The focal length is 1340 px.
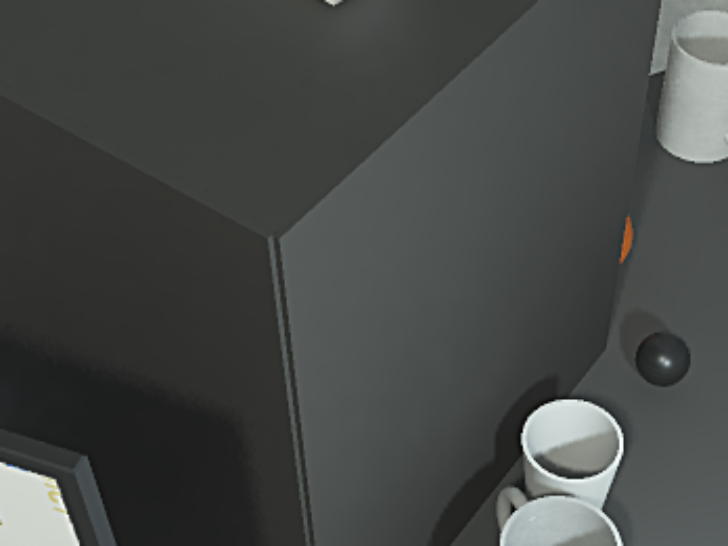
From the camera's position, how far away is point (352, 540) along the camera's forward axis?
785 mm

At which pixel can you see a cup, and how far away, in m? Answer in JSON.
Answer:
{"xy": [572, 450], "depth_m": 0.938}

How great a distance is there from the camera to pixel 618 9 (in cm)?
76.2

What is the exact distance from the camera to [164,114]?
0.617m

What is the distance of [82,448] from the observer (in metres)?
0.864

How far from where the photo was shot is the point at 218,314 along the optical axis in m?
0.632

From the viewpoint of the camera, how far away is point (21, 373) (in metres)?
0.845

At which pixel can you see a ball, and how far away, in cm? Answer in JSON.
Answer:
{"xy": [662, 358], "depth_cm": 100.9}

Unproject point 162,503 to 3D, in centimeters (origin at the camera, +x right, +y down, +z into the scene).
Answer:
(-12.4, 14.2, 83.8)

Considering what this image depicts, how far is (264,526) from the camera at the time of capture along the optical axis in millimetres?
760

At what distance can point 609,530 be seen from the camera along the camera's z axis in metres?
0.837

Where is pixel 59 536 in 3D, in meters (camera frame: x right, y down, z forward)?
(-0.110, 0.096, 0.495)

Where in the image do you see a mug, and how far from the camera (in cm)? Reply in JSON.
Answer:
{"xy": [710, 91], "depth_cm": 114.9}
